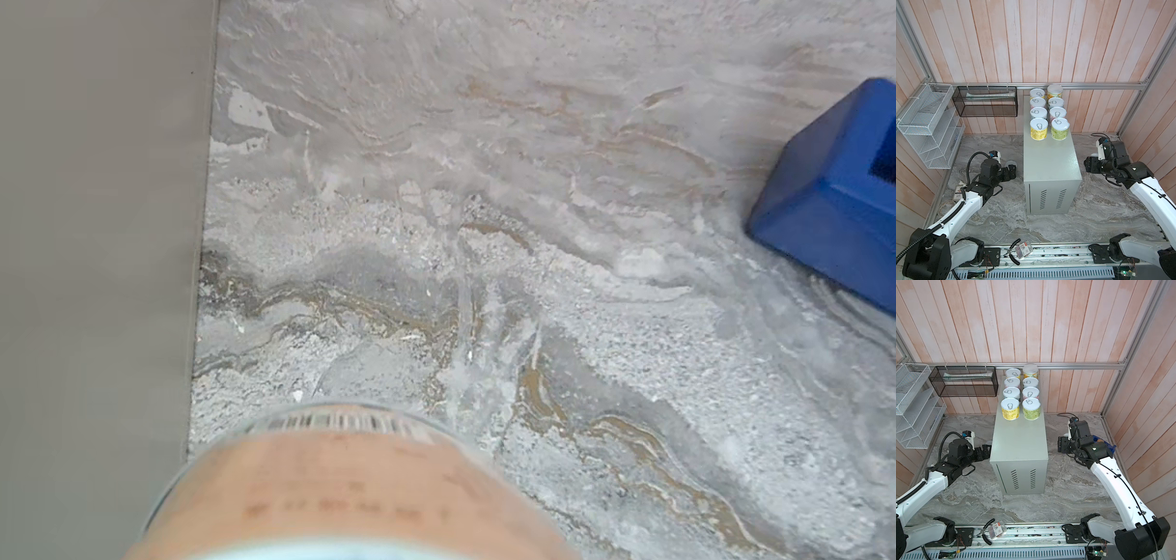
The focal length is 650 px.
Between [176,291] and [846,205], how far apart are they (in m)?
0.304

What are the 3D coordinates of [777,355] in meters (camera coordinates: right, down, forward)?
(0.156, 0.034, 0.360)

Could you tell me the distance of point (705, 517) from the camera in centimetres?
34.0

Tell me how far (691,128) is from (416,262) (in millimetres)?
168

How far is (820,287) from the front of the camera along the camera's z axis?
37.0 cm

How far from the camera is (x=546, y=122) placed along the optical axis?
15.06 inches

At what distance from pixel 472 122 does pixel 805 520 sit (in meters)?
0.242

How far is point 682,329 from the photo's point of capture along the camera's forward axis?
0.360 meters

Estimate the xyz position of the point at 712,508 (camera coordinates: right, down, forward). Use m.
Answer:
(0.118, 0.099, 0.341)

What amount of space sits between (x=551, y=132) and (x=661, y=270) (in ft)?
0.299

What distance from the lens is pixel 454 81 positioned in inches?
15.18

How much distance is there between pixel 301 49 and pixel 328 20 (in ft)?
0.083

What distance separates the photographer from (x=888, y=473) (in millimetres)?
351

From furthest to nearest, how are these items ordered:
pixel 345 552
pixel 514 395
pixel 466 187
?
pixel 466 187 > pixel 514 395 > pixel 345 552

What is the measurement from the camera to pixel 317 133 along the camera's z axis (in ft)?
1.220

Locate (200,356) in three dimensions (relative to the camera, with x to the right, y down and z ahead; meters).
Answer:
(-0.137, 0.039, 0.336)

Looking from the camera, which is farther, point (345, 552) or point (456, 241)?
point (456, 241)

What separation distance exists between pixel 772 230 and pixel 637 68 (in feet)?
0.363

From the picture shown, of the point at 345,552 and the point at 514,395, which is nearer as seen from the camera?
the point at 345,552

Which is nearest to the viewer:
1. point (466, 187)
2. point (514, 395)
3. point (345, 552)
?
point (345, 552)

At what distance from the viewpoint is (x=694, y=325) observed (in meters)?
0.361

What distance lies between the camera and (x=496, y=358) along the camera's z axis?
1.144ft
